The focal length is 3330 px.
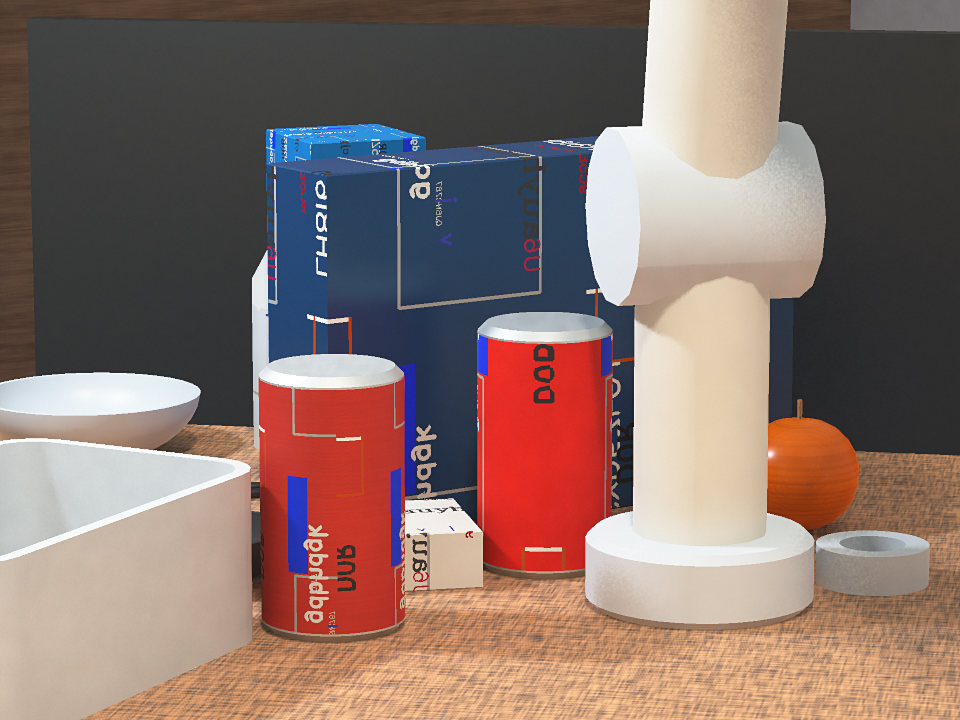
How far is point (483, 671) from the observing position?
57.47 inches

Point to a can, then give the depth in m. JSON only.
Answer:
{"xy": [543, 440], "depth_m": 1.603}

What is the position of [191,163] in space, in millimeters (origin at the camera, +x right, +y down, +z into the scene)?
(-194, -132, 2241)

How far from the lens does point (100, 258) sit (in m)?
2.266

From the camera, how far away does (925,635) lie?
151.8 cm

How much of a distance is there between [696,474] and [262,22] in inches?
30.56

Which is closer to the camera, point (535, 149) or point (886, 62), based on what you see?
point (535, 149)

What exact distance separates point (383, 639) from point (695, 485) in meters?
0.160

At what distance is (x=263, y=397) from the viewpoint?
1.501m

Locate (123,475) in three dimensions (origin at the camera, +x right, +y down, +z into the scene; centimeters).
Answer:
(-16.5, 5.3, 154.1)

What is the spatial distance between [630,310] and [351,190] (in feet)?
0.621

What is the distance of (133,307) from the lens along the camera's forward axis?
2268 mm

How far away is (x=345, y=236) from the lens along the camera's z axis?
1645 mm

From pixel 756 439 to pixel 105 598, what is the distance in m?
0.326

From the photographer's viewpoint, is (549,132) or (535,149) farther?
(549,132)

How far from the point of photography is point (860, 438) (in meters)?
2.186

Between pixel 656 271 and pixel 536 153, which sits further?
pixel 536 153

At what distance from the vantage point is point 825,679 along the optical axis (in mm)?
1447

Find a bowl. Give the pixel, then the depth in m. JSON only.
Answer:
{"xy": [97, 399], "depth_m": 1.957}
